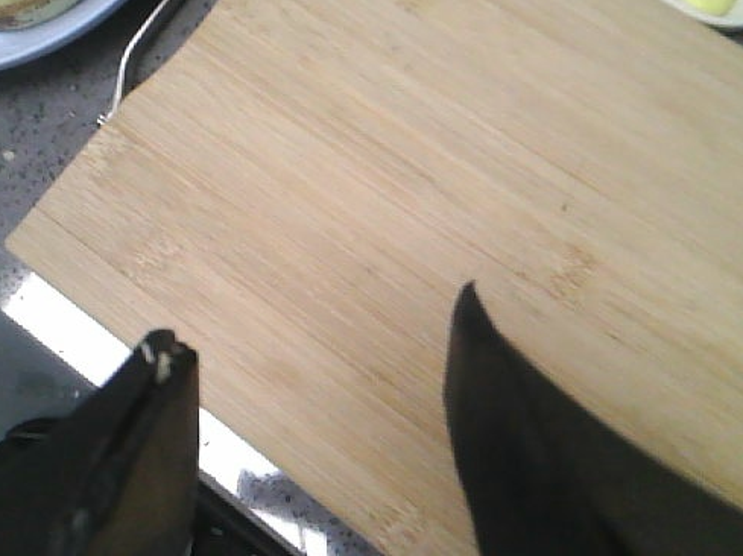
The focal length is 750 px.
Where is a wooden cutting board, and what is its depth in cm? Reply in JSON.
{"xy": [486, 114], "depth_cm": 30.3}
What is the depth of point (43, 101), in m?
0.336
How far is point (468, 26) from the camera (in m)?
0.315
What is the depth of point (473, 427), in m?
0.090
